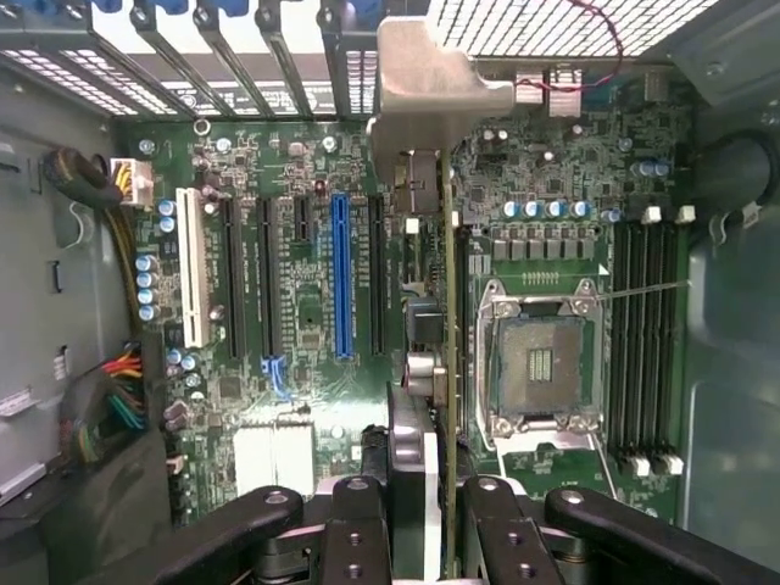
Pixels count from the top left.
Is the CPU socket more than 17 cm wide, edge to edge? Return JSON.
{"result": false}
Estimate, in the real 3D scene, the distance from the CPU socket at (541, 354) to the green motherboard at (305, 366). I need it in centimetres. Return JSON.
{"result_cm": 14.0}
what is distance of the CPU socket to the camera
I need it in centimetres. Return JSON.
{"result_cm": 28.5}
